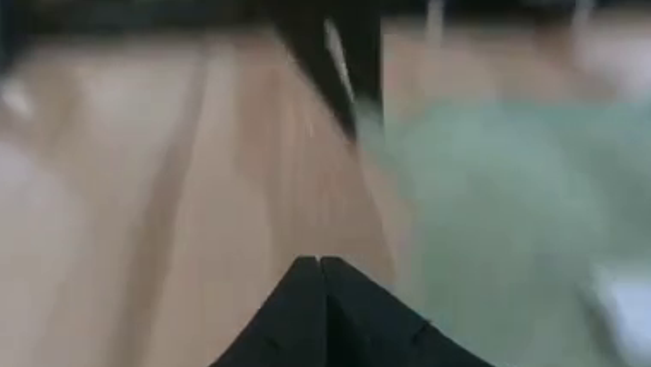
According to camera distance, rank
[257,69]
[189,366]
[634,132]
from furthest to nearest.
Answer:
[257,69], [634,132], [189,366]

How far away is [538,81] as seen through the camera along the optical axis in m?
0.354

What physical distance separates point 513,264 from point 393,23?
0.262 meters

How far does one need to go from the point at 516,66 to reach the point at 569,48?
5.0 centimetres

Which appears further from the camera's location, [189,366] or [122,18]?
[122,18]

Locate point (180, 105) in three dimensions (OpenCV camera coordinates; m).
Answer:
(-0.088, -0.047, 0.330)

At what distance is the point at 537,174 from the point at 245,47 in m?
0.223

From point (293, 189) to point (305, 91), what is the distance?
10.0 centimetres

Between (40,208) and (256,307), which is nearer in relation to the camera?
(256,307)

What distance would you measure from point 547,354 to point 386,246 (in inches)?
2.76

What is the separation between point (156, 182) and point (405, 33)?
235 mm

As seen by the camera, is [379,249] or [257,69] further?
[257,69]

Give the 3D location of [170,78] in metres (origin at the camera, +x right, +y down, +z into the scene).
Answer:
(-0.104, -0.070, 0.361)

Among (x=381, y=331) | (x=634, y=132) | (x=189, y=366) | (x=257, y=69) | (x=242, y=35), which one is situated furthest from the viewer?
(x=242, y=35)

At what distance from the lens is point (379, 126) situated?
1.016ft

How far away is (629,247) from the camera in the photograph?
0.234 meters

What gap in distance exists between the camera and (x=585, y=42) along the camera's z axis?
0.403 meters

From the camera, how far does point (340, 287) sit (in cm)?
9.0

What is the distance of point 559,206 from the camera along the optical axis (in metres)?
0.254

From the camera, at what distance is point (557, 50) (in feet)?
1.288

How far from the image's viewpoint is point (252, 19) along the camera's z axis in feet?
1.409

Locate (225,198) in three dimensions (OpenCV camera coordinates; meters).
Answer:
(-0.047, 0.007, 0.257)

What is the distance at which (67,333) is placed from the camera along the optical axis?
191 millimetres
